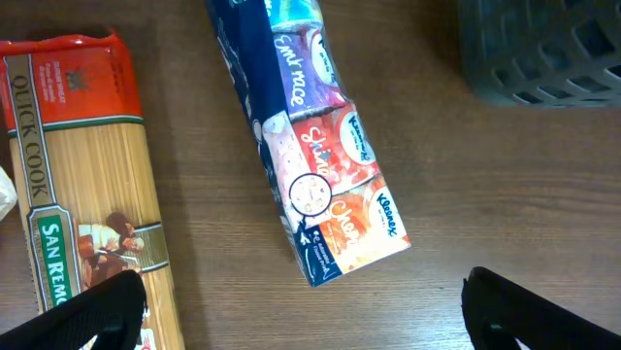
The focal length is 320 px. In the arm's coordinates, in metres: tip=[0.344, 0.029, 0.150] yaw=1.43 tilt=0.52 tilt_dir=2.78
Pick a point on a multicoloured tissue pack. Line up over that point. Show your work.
Multicoloured tissue pack: at (340, 213)
Going straight down, the gripper lands at: (288, 237)
Error right in the picture ≈ 0.032 m
Error up in the picture ≈ 0.016 m
Picture right, in the arm's axes = (cos(yaw), sin(yaw)) = (cos(1.43), sin(1.43)) = (0.140, 0.990)
Picture up, in the arm's axes = (-sin(yaw), cos(yaw)) = (-0.990, 0.140)
Move = error right × picture right + error up × picture up = 0.032 × (0.140, 0.990) + 0.016 × (-0.990, 0.140) = (-0.011, 0.034) m
New position = tip + move = (0.344, 0.029) + (-0.011, 0.034) = (0.333, 0.063) m
Distance to move = √((-0.011)² + 0.034²) = 0.036 m
Lined up before the move (within 0.02 m)? 0.036 ≥ 0.02, so no
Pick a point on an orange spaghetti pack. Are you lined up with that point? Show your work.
Orange spaghetti pack: at (91, 218)
Going straight down, the gripper lands at: (288, 237)
Error right in the picture ≈ -0.130 m
Error up in the picture ≈ 0.010 m
Picture right, in the arm's axes = (cos(yaw), sin(yaw)) = (cos(1.43), sin(1.43)) = (0.140, 0.990)
Picture up, in the arm's axes = (-sin(yaw), cos(yaw)) = (-0.990, 0.140)
Move = error right × picture right + error up × picture up = -0.130 × (0.140, 0.990) + 0.010 × (-0.990, 0.140) = (-0.028, -0.127) m
New position = tip + move = (0.344, 0.029) + (-0.028, -0.127) = (0.316, -0.098) m
Distance to move = √((-0.028)² + (-0.127)²) = 0.130 m
Lined up (within 0.02 m)? 0.130 ≥ 0.02, so no
